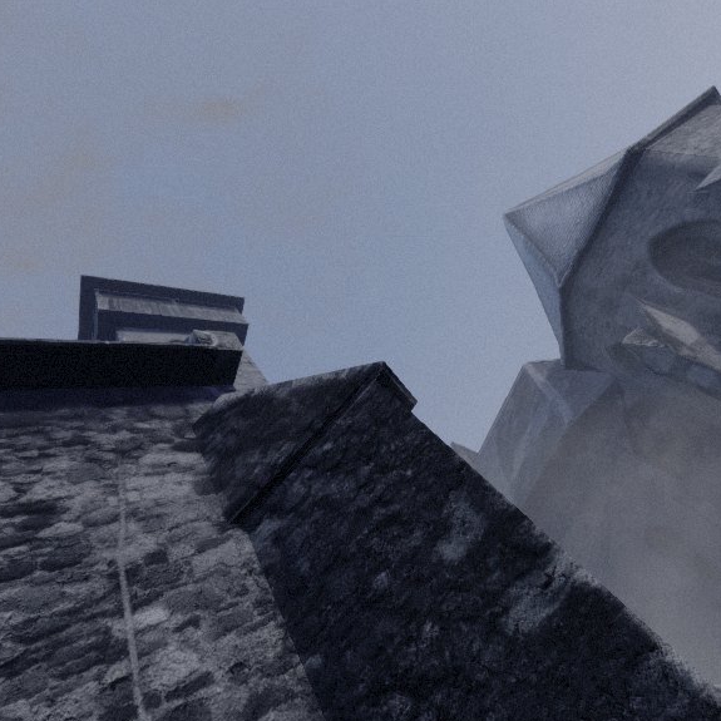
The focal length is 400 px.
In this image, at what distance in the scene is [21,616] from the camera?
2.14 metres

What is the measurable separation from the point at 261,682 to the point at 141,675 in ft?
2.06

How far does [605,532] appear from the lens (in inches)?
486

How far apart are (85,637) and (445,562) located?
78.8 inches

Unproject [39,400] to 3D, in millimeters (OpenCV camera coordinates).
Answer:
(-2961, 382, 3721)

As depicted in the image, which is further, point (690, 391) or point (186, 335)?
point (186, 335)

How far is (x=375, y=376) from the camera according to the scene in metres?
3.10

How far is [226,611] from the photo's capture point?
247cm

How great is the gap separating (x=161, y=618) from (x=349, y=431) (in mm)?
1611

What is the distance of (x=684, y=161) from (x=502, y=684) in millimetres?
9650

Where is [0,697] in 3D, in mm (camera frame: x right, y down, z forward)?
(-1678, 1577, 1824)

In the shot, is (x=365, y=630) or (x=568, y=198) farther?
(x=568, y=198)

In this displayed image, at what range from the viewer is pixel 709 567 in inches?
412

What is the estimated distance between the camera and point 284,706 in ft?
6.88

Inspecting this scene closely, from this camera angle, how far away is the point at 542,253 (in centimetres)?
1068

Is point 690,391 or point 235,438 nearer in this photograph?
point 235,438

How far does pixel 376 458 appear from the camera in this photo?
8.90 feet

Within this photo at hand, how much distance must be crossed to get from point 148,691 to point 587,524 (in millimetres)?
14189

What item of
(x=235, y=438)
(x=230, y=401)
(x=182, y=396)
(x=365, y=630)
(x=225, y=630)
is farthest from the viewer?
(x=182, y=396)

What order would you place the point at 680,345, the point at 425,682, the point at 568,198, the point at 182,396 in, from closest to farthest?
the point at 425,682 < the point at 182,396 < the point at 680,345 < the point at 568,198

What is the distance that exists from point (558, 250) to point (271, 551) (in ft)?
32.5

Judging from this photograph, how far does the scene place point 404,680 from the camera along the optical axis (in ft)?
6.51

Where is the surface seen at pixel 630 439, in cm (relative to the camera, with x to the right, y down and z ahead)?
(632, 188, 927)
